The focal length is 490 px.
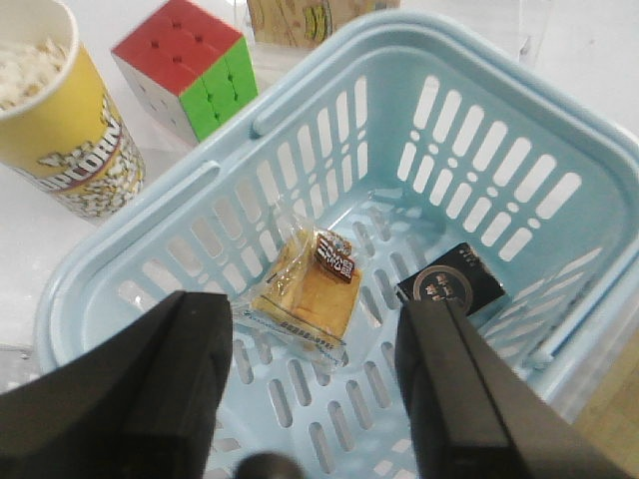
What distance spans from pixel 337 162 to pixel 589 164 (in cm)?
18.3

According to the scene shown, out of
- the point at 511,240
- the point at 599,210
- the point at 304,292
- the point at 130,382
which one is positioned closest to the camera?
the point at 130,382

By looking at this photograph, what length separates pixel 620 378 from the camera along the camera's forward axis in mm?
418

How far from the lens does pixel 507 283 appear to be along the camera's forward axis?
0.420m

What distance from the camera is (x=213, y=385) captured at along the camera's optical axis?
97 millimetres

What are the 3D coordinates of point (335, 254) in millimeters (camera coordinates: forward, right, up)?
(387, 12, -30)

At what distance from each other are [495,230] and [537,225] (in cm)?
4.5

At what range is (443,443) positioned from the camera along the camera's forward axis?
0.074m

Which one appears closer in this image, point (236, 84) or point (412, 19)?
point (412, 19)

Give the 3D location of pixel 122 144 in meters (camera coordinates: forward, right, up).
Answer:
(0.435, -0.175, 0.065)

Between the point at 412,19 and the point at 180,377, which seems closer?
the point at 180,377

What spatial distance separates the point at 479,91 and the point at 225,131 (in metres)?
0.167

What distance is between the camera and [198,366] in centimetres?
8.9

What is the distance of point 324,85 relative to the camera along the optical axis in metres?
0.325

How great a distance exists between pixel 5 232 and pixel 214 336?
477 mm

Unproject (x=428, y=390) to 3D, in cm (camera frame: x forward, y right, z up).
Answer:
(8.5, 1.9, -3.0)

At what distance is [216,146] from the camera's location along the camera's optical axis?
291 millimetres

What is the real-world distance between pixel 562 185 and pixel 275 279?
22.6 cm

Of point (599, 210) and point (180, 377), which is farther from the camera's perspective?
point (599, 210)

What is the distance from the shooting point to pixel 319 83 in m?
0.317

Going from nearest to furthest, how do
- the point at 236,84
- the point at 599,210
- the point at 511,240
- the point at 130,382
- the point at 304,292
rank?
the point at 130,382
the point at 599,210
the point at 304,292
the point at 511,240
the point at 236,84

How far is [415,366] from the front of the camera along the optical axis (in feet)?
0.317

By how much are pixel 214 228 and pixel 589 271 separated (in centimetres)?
22.7
